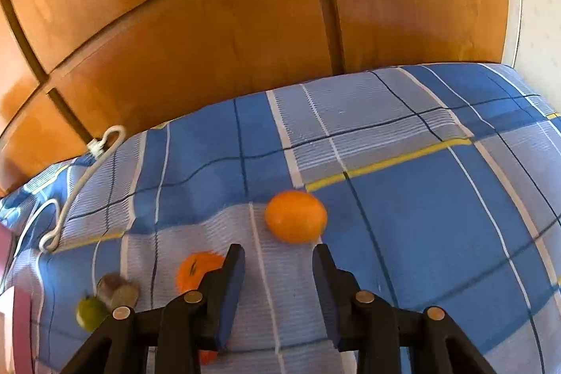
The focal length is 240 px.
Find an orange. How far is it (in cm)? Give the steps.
Location: (295, 215)
Opposite edges: (265, 217), (327, 217)
Apparent span = 327 - 265 = 62 px
True span ≈ 3.9 cm
Depth = focal length · true span / apparent span = 240 · 3.9 / 62 = 15.1 cm
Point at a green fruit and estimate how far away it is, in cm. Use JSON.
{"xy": [92, 311], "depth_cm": 13.2}
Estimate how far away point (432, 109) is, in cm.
20.1
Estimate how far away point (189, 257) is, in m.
0.141
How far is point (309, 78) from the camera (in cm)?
29.6
